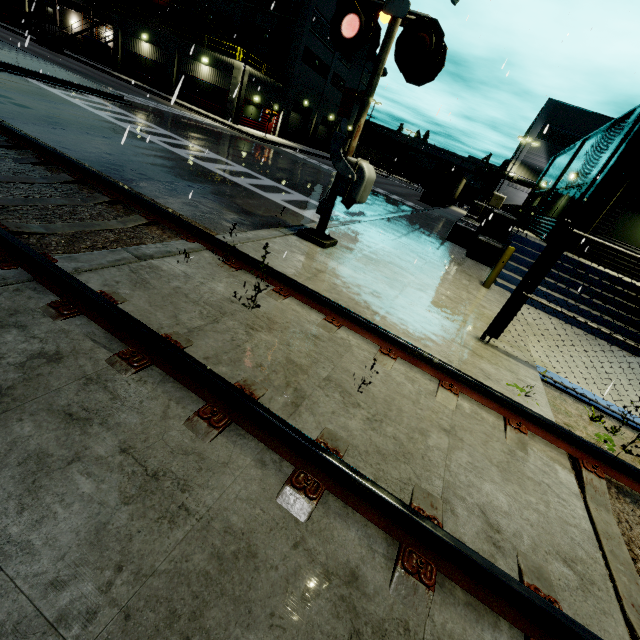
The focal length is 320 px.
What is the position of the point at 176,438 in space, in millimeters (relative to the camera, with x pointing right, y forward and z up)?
(-910, 2029, -751)

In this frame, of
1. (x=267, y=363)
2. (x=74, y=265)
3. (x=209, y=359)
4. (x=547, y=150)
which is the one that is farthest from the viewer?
(x=547, y=150)

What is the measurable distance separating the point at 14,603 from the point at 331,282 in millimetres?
4500

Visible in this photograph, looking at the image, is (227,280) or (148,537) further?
(227,280)

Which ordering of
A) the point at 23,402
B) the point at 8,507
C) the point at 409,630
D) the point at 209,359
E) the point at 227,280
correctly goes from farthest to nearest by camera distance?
the point at 227,280 → the point at 209,359 → the point at 23,402 → the point at 409,630 → the point at 8,507

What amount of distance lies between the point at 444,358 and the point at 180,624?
378cm

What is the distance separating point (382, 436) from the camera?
2.67 m

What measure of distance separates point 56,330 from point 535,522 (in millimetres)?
3943

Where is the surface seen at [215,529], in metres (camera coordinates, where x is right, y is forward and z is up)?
(-0.55, 1.68, -1.10)

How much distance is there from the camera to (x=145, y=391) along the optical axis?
7.35 ft

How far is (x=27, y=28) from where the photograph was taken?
38.0 meters

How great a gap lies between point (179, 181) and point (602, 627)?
9.71 metres

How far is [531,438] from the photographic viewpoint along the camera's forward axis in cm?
341

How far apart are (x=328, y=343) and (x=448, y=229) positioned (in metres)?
17.0

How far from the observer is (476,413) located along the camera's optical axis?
345cm

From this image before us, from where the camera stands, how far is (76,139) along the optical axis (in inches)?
316

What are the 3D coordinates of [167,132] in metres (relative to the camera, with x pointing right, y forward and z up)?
(-6.68, 14.02, 8.22)

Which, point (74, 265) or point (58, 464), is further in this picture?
point (74, 265)

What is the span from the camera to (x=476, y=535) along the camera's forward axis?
2191 millimetres

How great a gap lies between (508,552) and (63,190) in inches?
263

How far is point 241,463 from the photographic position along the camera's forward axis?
204 centimetres

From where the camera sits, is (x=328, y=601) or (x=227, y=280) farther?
(x=227, y=280)

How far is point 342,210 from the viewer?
12.8 meters
